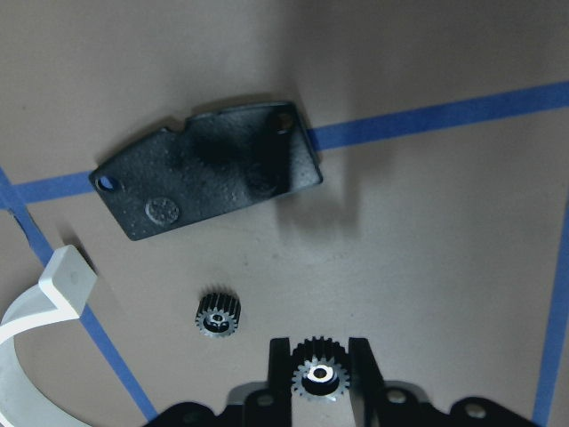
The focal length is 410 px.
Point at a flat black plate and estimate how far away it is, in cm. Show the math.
Pixel: (210, 169)
Opposite edges: (101, 199), (308, 133)
Span in pixels = √((308 − 101)² + (199 − 133)²) = 217 px
Real span ≈ 8.9 cm
Distance from the camera = focal length × real span / span in pixels = 410 × 8.9 / 217 = 16.8 cm
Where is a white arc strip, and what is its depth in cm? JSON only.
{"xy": [44, 302], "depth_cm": 19.2}
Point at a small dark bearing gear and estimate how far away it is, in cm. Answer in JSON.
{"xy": [320, 376], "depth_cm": 12.7}
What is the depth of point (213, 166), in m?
0.159
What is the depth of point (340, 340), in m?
0.223
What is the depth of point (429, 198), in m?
0.175
